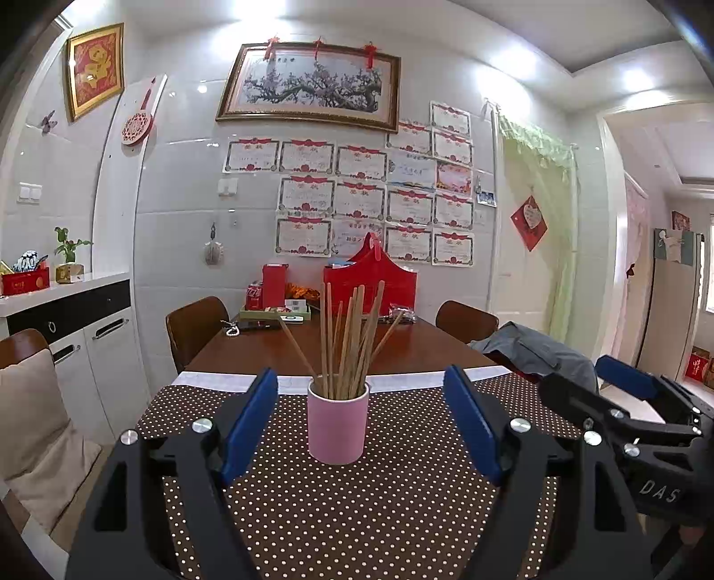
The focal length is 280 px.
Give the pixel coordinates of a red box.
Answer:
[371,285]

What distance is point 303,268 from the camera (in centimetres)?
138.4

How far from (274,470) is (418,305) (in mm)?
1344

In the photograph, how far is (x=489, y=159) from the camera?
1.555 meters

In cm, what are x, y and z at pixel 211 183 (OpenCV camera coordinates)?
(-77.6, -60.5, 120.9)

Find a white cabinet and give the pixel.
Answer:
(67,338)

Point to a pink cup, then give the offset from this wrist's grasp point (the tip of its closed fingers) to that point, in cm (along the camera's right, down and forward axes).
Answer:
[338,424], offset (-2.7, 13.4, 21.1)

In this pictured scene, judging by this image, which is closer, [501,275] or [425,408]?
[425,408]

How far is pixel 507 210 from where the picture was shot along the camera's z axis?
1663 millimetres

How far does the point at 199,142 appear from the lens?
114.6cm

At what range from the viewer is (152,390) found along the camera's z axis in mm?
1283

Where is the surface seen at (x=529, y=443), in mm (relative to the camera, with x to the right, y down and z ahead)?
(54, 46, 65)

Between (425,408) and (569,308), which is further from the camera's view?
(569,308)

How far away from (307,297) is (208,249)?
590 millimetres

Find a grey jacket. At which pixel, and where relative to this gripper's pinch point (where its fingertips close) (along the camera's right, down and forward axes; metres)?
(536, 351), offset (0.547, 0.130, 0.579)

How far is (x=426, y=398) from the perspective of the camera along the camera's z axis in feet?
1.838

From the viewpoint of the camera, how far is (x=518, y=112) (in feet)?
5.135

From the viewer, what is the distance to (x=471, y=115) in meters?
1.477

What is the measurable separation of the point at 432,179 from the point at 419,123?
1.238 feet

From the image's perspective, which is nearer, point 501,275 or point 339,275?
point 339,275

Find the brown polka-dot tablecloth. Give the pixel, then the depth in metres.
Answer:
[358,512], 0.264 metres

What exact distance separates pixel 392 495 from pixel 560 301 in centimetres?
238.5
